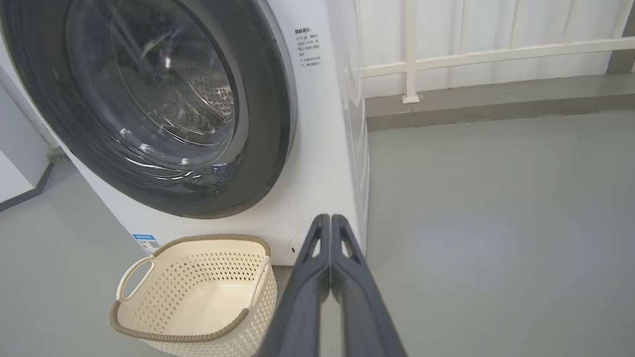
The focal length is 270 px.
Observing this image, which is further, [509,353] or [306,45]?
[509,353]

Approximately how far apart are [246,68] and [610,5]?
1446 mm

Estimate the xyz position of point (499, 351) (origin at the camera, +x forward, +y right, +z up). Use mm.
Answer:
(419, 292, -278)

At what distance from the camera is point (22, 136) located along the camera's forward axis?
128.3 cm

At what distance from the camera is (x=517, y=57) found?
1060mm

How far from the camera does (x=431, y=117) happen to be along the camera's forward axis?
1.153m

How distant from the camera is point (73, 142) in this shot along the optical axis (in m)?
0.478

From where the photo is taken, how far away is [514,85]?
3.880ft

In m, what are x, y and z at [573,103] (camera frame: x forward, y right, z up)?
(1.017, 1.016, 0.296)

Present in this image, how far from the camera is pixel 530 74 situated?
1161mm

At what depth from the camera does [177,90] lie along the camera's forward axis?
17.93 inches

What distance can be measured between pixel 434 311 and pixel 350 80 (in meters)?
0.451

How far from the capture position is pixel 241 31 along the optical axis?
0.312m

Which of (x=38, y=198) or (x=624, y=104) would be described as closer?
(x=624, y=104)

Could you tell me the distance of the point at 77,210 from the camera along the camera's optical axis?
106.5cm

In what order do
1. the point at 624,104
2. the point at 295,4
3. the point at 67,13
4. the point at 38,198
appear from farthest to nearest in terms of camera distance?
the point at 38,198 → the point at 624,104 → the point at 67,13 → the point at 295,4

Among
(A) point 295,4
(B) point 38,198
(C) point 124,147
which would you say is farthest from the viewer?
(B) point 38,198

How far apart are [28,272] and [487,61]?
1807 mm

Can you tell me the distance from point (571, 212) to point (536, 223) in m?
0.099

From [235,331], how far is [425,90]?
4.132 ft

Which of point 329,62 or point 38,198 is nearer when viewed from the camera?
point 329,62

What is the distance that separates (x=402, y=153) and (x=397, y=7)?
56.6cm

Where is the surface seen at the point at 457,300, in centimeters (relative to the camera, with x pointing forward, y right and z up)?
(50.4, 26.6, -23.2)
